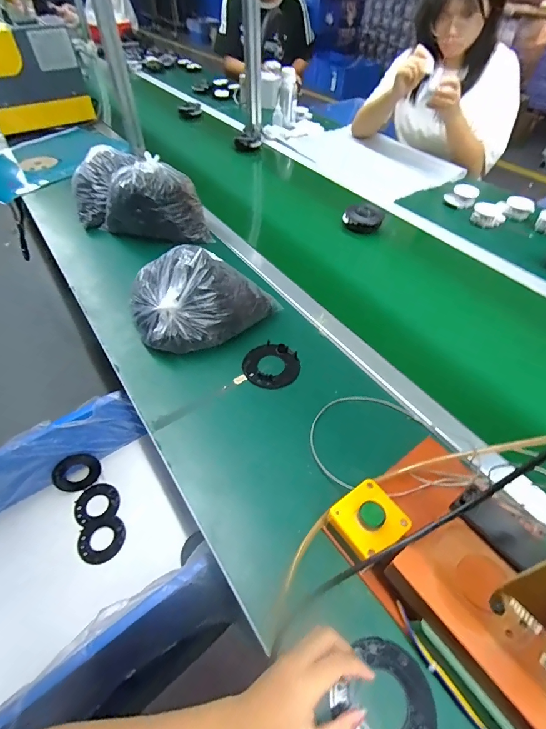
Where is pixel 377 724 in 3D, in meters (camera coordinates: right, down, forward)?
(0.098, 0.337, 0.338)

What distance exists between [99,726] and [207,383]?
405 millimetres

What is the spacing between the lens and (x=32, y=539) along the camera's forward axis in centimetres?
76.6

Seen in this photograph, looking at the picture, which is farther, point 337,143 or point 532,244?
point 337,143

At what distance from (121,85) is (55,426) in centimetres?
93.6

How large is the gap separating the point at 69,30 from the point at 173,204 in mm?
923

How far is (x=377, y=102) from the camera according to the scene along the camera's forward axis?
1190mm

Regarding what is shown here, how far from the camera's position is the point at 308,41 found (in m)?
1.876

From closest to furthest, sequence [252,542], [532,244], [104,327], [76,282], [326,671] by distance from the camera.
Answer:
[326,671] < [252,542] < [104,327] < [76,282] < [532,244]

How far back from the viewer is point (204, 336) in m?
0.606

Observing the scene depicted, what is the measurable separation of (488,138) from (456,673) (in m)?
1.397

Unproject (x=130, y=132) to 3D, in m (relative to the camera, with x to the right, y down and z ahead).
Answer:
(-0.430, -0.696, 1.089)

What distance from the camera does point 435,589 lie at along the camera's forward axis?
33.5cm

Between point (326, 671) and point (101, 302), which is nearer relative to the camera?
point (326, 671)

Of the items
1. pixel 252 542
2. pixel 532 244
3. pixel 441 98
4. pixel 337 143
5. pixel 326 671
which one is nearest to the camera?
pixel 326 671

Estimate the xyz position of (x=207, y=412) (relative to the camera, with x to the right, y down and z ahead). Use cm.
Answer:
(-10.3, 7.5, 56.6)

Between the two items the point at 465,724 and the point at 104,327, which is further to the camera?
the point at 104,327

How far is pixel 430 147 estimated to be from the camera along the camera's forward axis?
123.4 centimetres

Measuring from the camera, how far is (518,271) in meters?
0.771

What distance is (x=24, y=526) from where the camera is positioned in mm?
768

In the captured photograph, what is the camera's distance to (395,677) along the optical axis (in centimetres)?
35.7

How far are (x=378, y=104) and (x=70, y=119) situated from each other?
3.559 ft

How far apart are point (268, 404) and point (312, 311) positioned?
0.227 meters
